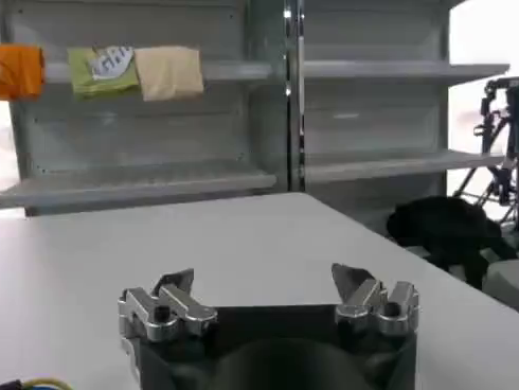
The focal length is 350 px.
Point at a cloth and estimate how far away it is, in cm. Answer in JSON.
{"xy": [4, 65], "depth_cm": 96.2}
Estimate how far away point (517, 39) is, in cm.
182.6
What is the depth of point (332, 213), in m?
0.555
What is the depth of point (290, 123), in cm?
109.0
